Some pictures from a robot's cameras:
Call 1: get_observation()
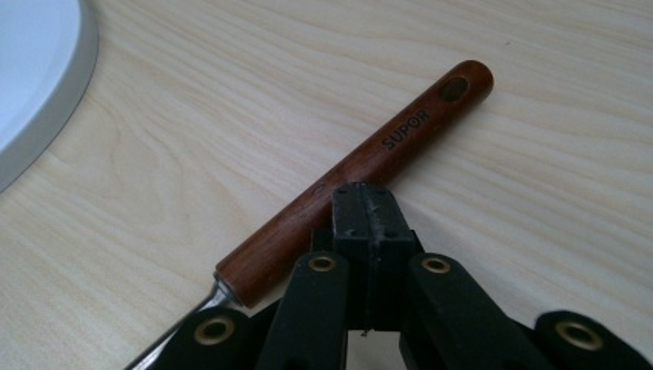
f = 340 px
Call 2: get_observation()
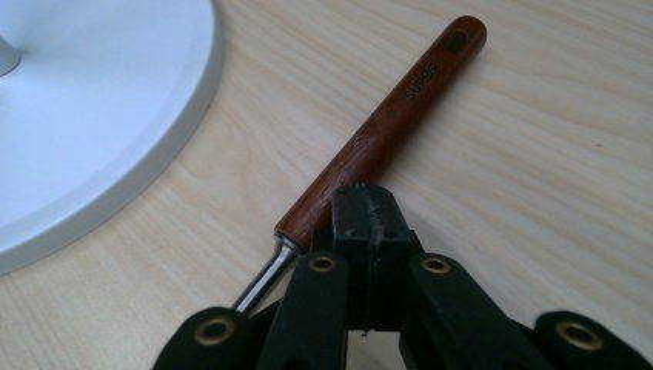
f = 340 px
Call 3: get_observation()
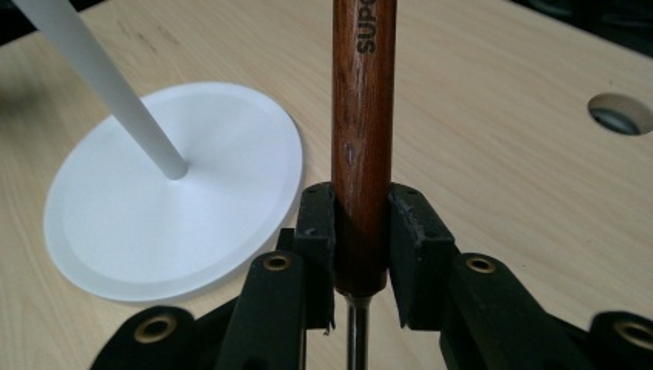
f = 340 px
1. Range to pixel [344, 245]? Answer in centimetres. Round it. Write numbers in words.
nine centimetres
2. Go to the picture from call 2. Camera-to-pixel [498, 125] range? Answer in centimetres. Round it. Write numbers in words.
fourteen centimetres
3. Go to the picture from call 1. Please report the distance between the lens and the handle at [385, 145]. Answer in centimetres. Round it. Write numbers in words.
ten centimetres
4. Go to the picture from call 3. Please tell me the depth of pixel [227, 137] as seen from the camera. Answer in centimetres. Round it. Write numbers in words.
twenty-nine centimetres
